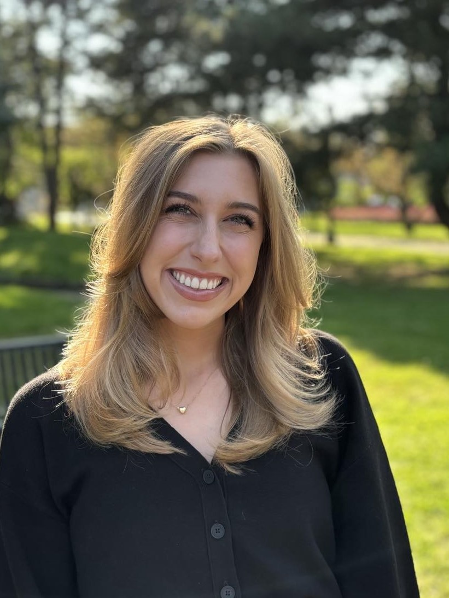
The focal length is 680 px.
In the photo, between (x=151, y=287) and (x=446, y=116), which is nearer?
(x=151, y=287)

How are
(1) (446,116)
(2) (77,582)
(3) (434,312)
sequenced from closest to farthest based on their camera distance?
(2) (77,582), (3) (434,312), (1) (446,116)

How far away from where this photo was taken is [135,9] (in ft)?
61.2

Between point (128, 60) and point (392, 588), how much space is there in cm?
1895

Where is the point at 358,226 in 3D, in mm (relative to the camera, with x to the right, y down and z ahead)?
(8821, -4771, 44625)

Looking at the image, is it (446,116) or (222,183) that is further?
(446,116)

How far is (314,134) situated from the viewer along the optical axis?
15.6m

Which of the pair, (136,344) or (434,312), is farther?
(434,312)

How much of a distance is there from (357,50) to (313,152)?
238cm

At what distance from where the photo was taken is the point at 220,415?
1769mm

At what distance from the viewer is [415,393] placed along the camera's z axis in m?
6.26

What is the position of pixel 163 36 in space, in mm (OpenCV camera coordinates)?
(-1696, -7260, 18766)

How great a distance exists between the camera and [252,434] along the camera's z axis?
1.67 meters

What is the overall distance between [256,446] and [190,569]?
12.5 inches

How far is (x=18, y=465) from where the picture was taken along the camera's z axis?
157cm

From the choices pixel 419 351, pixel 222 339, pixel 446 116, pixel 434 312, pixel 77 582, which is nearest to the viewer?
pixel 77 582

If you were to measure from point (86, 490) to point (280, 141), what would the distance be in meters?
1.31

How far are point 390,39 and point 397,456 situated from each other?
12.0 m

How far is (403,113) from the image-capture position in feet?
46.0

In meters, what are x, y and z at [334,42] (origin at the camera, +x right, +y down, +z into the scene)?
(2.29, -5.35, 14.14)

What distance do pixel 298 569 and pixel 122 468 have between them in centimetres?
47

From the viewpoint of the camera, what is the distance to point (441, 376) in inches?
269

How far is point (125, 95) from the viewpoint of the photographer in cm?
1919
